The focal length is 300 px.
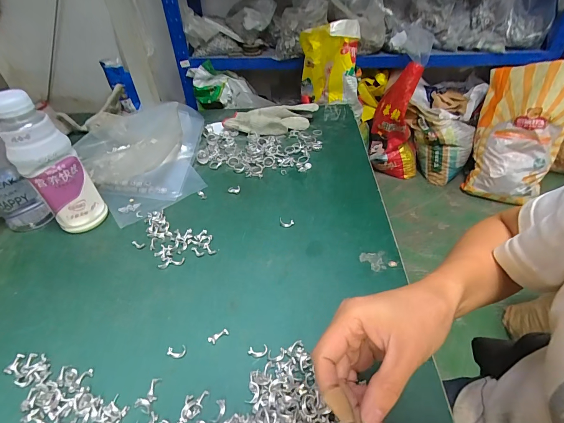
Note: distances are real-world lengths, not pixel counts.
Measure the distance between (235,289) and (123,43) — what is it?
0.494 meters

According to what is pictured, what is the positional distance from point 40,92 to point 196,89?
1.240m

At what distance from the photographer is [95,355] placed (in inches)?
12.40

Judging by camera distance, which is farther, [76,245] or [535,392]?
[76,245]

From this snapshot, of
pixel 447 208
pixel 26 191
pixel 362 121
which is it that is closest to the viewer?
pixel 26 191

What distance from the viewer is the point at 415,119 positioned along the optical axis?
5.103ft

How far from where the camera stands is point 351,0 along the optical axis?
137.0cm

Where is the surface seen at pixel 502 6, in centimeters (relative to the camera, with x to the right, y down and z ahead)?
(101.9, -95.0, 140.8)

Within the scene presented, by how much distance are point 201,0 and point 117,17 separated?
4.850ft

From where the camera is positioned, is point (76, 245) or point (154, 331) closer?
point (154, 331)

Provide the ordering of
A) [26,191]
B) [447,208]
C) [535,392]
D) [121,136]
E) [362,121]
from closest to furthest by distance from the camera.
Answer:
[535,392] → [26,191] → [121,136] → [447,208] → [362,121]

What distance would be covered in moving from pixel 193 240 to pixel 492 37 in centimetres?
181.6

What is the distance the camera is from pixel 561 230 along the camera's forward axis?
23.9 centimetres

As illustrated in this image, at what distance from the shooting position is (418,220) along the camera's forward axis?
147.0 cm

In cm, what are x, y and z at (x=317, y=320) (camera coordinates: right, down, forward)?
(3.9, 12.0, 33.5)

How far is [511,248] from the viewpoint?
0.280 metres

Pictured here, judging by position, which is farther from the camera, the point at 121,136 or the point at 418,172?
the point at 418,172

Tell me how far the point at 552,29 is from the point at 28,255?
2.148m

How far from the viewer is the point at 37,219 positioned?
0.464 m

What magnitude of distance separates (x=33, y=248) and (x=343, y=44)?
4.393 feet

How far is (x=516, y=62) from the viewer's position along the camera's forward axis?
1.519m

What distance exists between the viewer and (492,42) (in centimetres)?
150.1

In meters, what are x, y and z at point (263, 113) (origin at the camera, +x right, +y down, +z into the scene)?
(-0.040, -0.205, 0.635)
